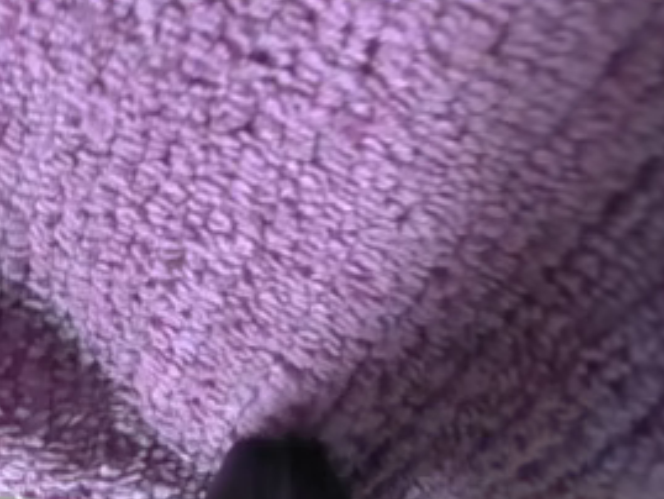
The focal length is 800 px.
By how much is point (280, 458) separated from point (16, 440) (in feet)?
0.105

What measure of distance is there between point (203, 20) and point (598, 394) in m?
0.050

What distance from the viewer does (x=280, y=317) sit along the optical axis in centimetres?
7.8

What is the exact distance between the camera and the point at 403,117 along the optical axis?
2.56 inches

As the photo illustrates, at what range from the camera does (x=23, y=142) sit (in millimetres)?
69

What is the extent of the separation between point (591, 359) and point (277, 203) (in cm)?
3.2

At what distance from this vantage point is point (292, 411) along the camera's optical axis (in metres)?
0.086

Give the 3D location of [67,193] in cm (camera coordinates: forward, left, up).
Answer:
(7.2, 2.4, 0.5)

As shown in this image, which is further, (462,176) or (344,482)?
(344,482)

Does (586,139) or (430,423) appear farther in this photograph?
(430,423)

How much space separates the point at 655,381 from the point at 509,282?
0.017m

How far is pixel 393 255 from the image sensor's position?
0.073 meters

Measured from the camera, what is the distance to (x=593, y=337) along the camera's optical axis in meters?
0.075

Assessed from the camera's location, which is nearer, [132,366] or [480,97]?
[480,97]

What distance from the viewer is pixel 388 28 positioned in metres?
0.060

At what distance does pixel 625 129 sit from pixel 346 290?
28mm

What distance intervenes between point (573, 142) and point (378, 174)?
16 mm

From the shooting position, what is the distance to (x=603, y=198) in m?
0.067

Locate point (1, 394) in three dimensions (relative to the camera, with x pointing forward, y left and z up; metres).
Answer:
(0.089, 0.038, -0.016)

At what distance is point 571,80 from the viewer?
0.062 meters

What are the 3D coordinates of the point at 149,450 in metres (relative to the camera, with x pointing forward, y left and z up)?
(0.095, 0.022, -0.024)
